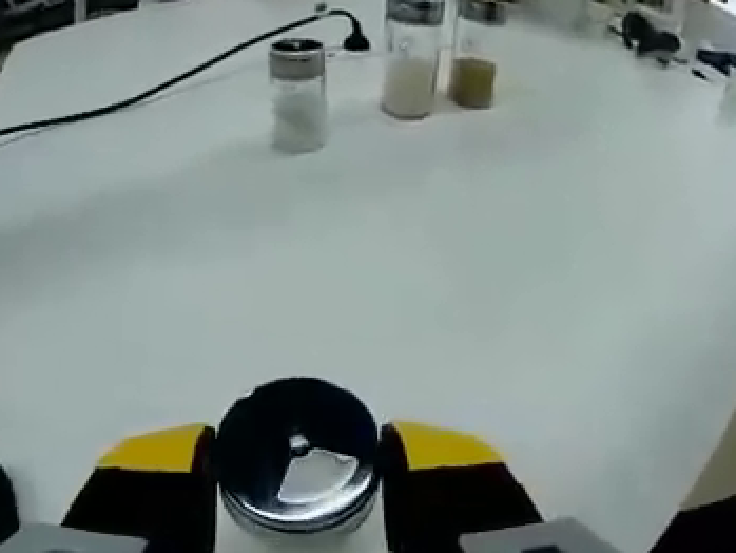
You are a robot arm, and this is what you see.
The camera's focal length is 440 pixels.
Input: Is the 3 centimetres finger gap too small to fit the seasoning bottle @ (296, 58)? Write 1 for yes and 0 for no.
Output: 1
Input: camera frame: the location of the seasoning bottle @ (296, 58) relative to the jar @ (412, 9), as left/right, up/down, forward/back distances?
Output: left: 10.4 centimetres / down: 6.7 centimetres / back: 3.3 centimetres
